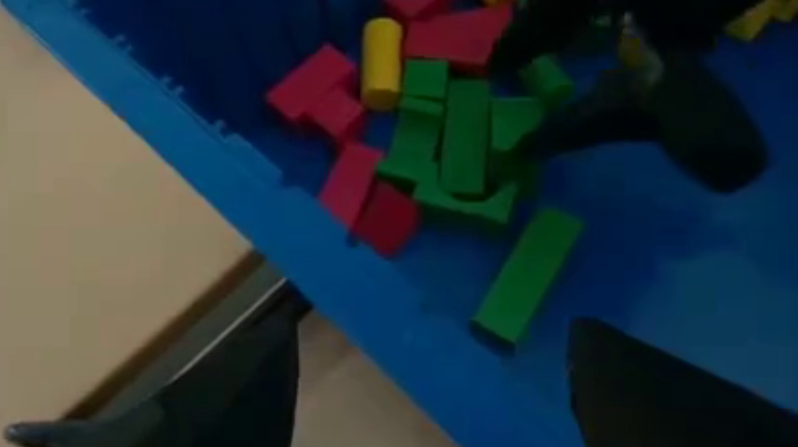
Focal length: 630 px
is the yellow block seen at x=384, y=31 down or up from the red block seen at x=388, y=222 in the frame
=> up
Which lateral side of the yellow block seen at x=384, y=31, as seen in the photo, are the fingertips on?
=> right
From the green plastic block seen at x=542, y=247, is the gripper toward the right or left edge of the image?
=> left
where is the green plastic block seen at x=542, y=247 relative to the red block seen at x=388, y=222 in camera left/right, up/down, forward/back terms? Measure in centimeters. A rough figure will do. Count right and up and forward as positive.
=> (9, -2, -3)
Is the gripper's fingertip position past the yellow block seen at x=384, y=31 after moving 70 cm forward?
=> Yes
